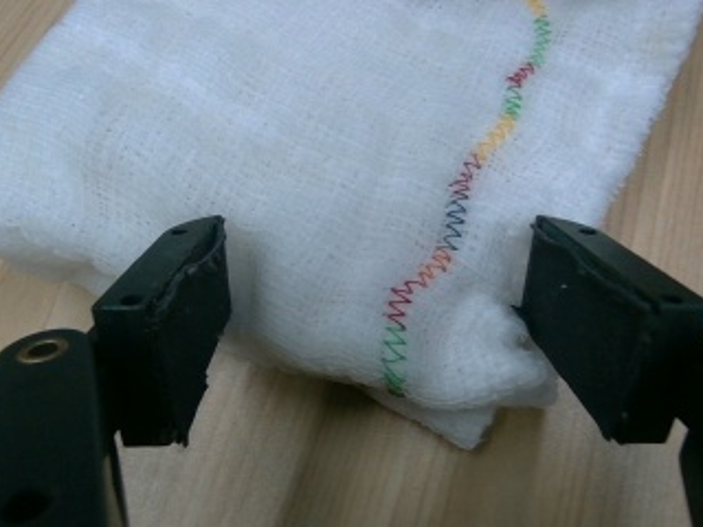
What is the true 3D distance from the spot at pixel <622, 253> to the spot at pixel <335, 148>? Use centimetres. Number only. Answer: 5.9
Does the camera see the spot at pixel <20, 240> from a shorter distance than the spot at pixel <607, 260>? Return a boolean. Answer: False
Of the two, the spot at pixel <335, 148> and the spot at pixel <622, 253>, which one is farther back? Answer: spot at pixel <335, 148>
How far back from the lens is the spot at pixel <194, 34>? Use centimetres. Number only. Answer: 11.7
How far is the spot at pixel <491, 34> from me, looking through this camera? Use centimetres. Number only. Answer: 11.3
